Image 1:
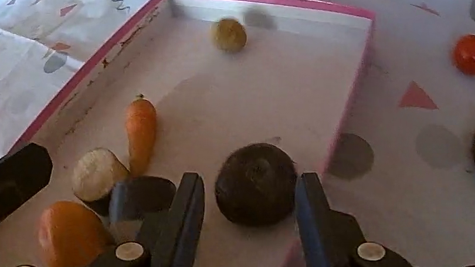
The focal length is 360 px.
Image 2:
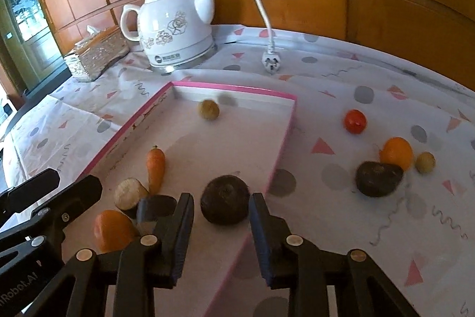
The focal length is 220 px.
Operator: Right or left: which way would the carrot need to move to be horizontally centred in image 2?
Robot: right
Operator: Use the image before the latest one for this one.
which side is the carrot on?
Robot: left
